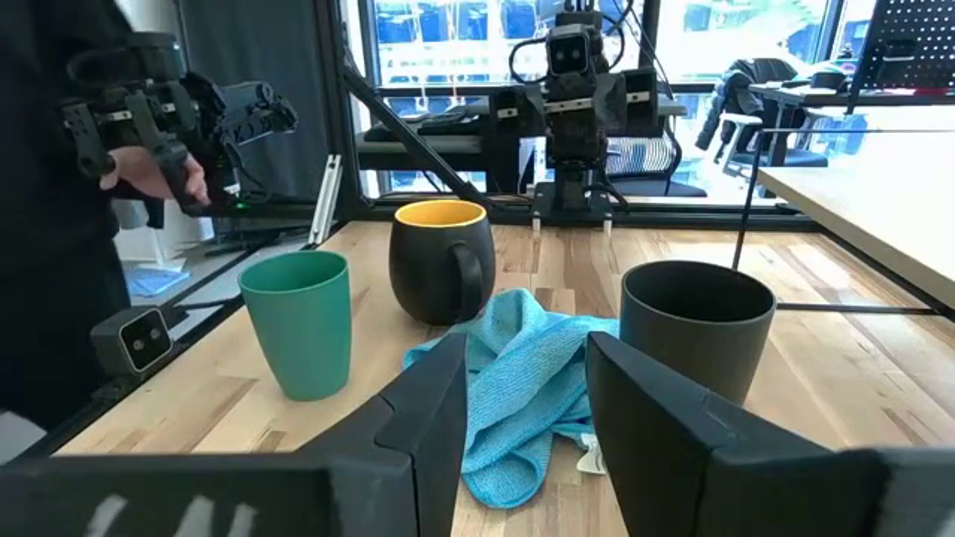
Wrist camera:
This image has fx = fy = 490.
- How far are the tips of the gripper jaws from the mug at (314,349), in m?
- 0.284 meters, roughly.
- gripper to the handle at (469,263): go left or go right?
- Left, judging by the image.
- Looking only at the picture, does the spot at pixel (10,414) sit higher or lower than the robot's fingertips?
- The spot at pixel (10,414) is lower in the picture.
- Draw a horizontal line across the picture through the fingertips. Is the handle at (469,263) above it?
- Yes.
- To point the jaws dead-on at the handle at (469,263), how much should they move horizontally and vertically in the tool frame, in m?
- The gripper should go 0.026 meters left and 0.085 meters down.
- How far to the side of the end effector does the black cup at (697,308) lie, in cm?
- Roughly 11.5 centimeters right.
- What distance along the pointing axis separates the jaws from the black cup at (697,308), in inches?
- About 6.6 inches.
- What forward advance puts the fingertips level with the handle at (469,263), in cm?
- Around 29.5 centimeters to go.
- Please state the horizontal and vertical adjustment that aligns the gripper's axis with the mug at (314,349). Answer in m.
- The in-plane displacement from the gripper axis to the mug at (314,349) amounts to 0.138 meters left and 0.124 meters down.
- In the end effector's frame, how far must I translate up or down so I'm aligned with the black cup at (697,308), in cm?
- Go 6.7 centimeters down.
